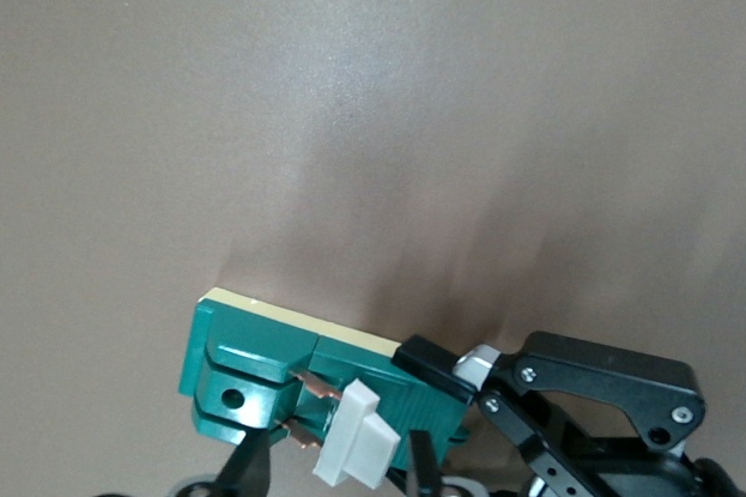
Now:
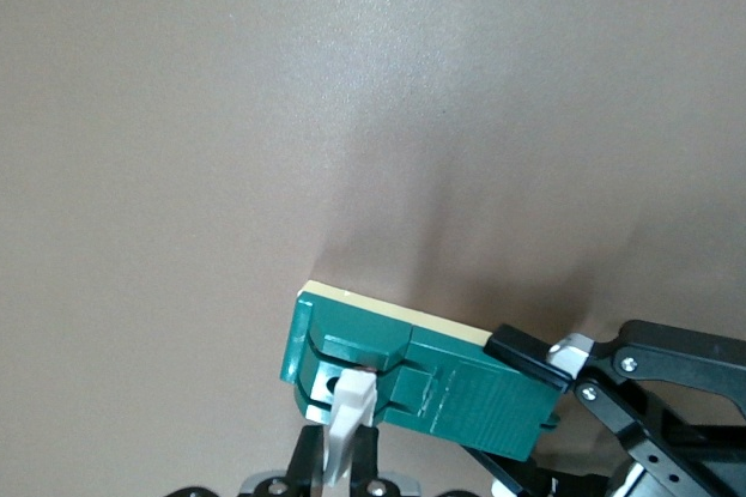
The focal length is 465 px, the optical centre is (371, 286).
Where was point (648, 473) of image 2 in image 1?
[548, 487]
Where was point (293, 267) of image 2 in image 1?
[197, 273]
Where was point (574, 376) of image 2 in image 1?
[478, 388]
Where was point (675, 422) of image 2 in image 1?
[578, 434]
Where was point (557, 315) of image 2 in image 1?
[468, 326]
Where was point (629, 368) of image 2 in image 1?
[528, 378]
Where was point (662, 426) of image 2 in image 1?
[563, 439]
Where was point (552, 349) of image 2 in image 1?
[460, 360]
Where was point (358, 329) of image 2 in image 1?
[257, 339]
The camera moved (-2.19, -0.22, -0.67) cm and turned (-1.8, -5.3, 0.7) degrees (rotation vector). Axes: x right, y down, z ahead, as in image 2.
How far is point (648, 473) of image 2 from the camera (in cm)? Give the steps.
Match in image 1: (548, 487)
Lens distortion: small
Without the rotation = (548, 487) rotated by (1.8, 5.3, -0.7) degrees = (599, 475)
Parallax in x = 599 - 648 = -49 px
Pixels from centre = 599 - 371 = 228 px
Depth = (focal length * move right - pixels from centre * move ahead) / parallax = (465 * (-2.19) - 228 * (-0.67)) / (-49) = (-1018.35 - (-152.76)) / (-49) = -865.59 / (-49) = 17.7 cm
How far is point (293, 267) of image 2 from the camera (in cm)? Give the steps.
Match in image 1: (197, 273)
Lens distortion: small
Without the rotation = (197, 273) rotated by (1.8, 5.3, -0.7) degrees = (244, 261)
Parallax in x = 244 - 293 = -49 px
Pixels from centre = 244 - 371 = -127 px
Depth = (focal length * move right - pixels from centre * move ahead) / parallax = (465 * (-2.19) - (-127) * (-0.67)) / (-49) = (-1018.35 - 85.09) / (-49) = -1103.44 / (-49) = 22.5 cm
